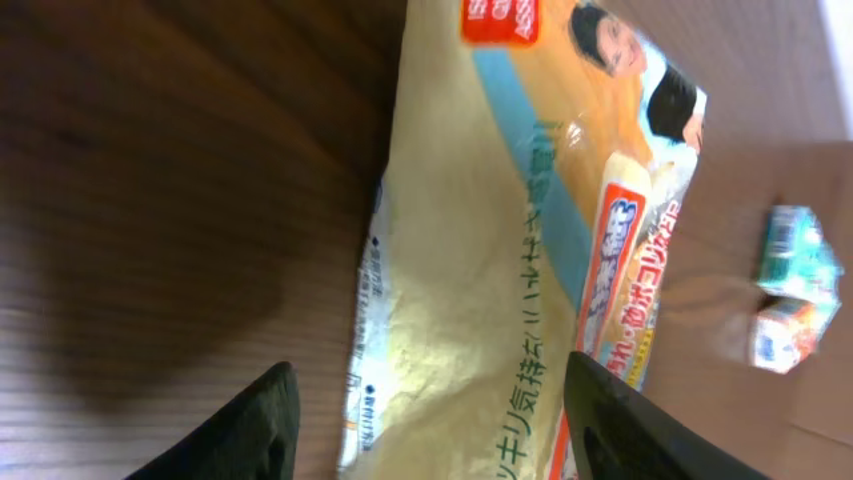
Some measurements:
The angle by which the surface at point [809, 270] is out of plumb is 76°.
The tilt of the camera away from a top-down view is 40°.
